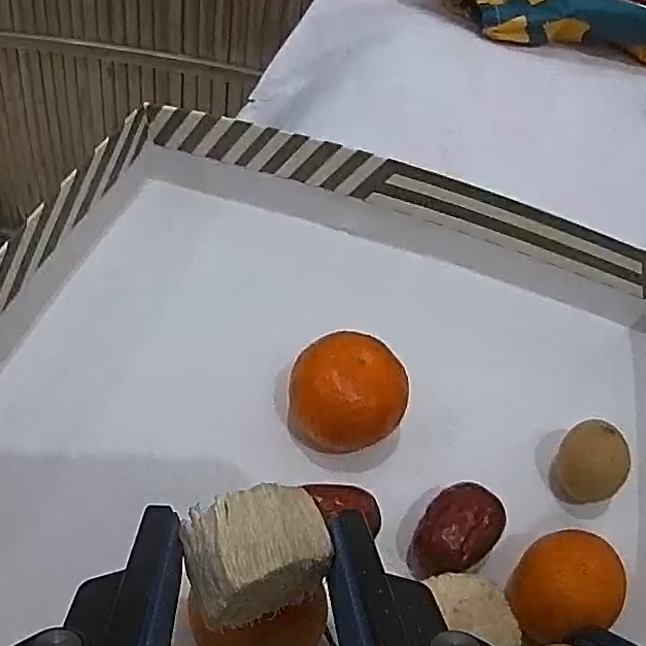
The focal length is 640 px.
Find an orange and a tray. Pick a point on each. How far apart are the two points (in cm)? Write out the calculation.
Orange: pixel (347, 387), depth ≈ 16.8 cm
Tray: pixel (112, 364), depth ≈ 20.0 cm
Difference in the image plane ≈ 7.0 cm
Depth difference = 20.0 - 16.8 = 3.2 cm
Distance = sqrt(difference in the image plane^2 + depth difference^2) = sqrt(7.0^2 + 3.2^2) = 7.7 cm
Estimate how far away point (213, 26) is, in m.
0.73
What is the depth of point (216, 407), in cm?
19.3
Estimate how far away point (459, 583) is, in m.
0.14
